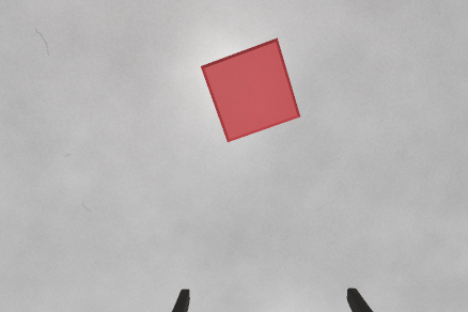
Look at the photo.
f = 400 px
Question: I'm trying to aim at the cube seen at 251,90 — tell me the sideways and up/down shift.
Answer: 0.7cm to the left and 7.5cm up.

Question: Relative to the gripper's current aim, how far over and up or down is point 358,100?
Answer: 3.6cm to the right and 7.1cm up.

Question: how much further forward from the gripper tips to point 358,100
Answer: 2.8cm.

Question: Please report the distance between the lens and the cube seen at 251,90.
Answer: 13.3cm.

